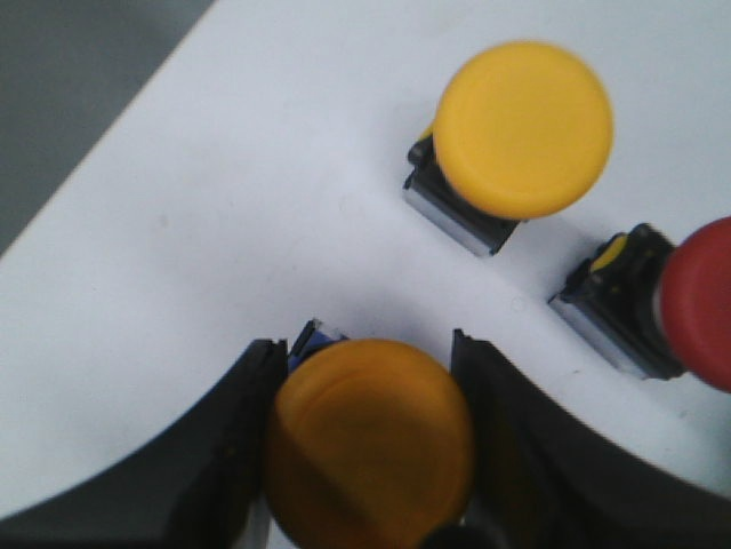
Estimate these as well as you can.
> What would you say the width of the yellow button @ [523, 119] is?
about 39 mm
